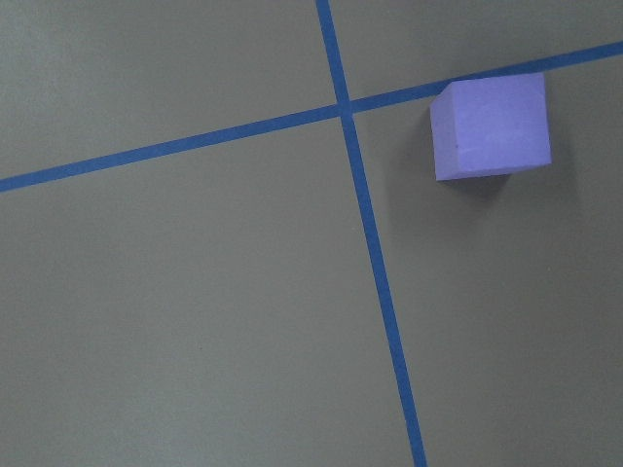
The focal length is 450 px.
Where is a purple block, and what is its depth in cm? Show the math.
Pixel: (492, 126)
Endpoints: (432, 132), (548, 120)
Size in pixels = sqrt((548 - 432)**2 + (132 - 120)**2) = 117 px
True size ~ 8.1 cm
Depth = focal length * true size / size in pixels = 450 * 8.1 / 117 = 31.2 cm
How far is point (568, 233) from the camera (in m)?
0.359
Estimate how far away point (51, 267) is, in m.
0.372
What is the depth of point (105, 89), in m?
0.363
